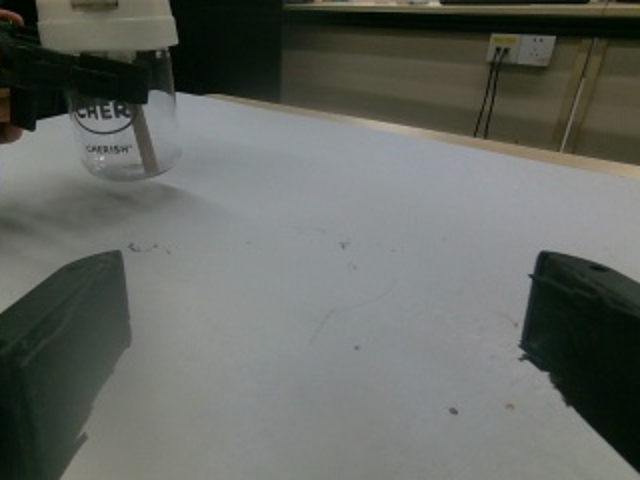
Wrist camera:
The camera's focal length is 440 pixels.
what depth is the spot at pixel <277, 443> at
Measure in cm.
Answer:
15.3 centimeters.
Looking at this photo, what's the depth of the lid? Measure in cm. Write n/a for anything that's not in the picture.
Answer:
24.1 centimeters.
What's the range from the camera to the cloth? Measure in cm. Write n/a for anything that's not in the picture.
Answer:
n/a
Locate the jar with one point. Write n/a for anything that's not in the picture.
Answer:
<123, 129>
Can you tell how far the spot at pixel <57, 371> is from the camera? Measure in cm.
Answer:
6.3 centimeters.
